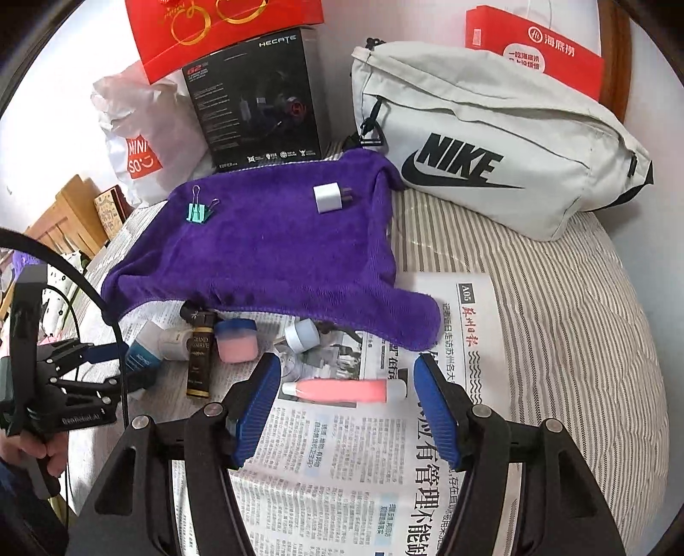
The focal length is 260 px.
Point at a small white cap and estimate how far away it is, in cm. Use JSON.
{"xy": [302, 336], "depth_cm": 19.3}
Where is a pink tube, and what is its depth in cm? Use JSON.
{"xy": [326, 391], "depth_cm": 17.6}
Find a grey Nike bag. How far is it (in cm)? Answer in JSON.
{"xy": [481, 132], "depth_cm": 20.8}
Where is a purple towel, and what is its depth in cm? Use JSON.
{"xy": [264, 252], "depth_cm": 27.4}
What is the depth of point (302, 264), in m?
0.256
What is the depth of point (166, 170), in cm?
34.8
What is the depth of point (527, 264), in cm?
23.5
